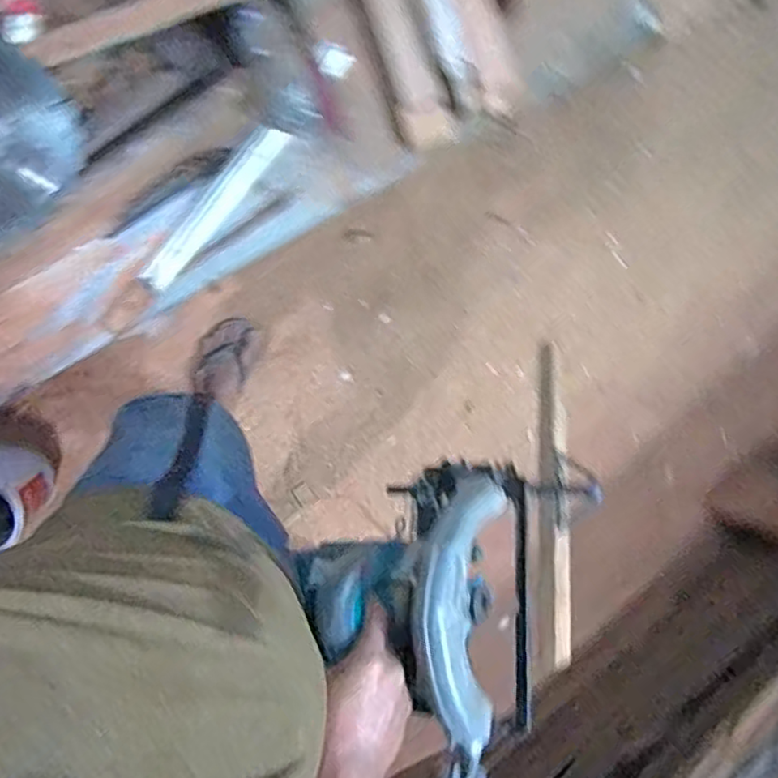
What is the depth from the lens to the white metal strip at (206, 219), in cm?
82.5
